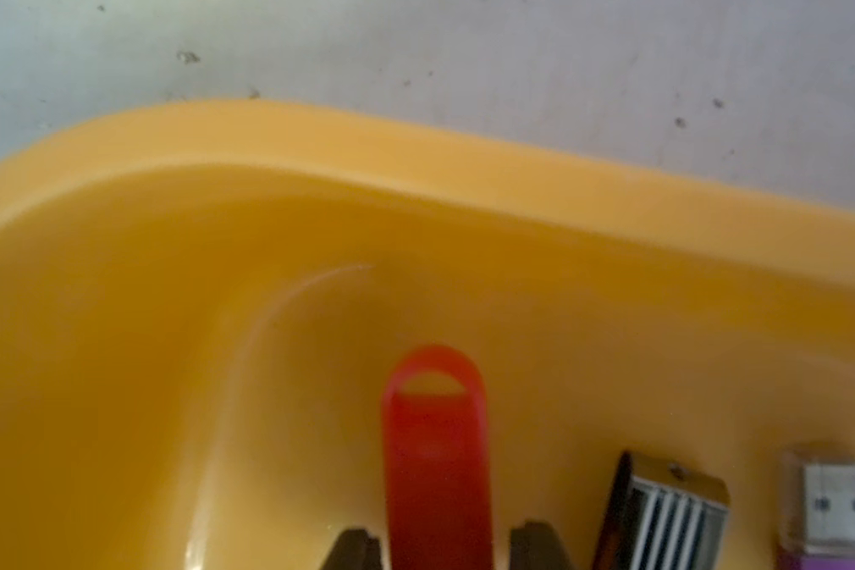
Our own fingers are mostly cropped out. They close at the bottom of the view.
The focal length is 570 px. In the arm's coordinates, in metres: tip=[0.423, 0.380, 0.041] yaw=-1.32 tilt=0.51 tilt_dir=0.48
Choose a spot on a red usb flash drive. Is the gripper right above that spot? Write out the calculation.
Red usb flash drive: at (433, 439)
Going straight down, the gripper lands at: (444, 559)
Gap right in the picture ~ -0.001 m
Gap up in the picture ~ 0.021 m
Picture right, in the arm's axes = (cos(yaw), sin(yaw)) = (cos(-1.32), sin(-1.32)) = (0.248, -0.969)
Picture up, in the arm's axes = (-sin(yaw), cos(yaw)) = (0.969, 0.248)
Move = gap right * picture right + gap up * picture up = -0.001 * (0.248, -0.969) + 0.021 * (0.969, 0.248) = (0.020, 0.006) m
Goal = tip + move = (0.423, 0.380) + (0.020, 0.006) = (0.443, 0.386) m
Distance to move = sqrt(0.020**2 + 0.006**2) = 0.021 m
Lined up (within 0.02 m)? 0.021 >= 0.02, so no
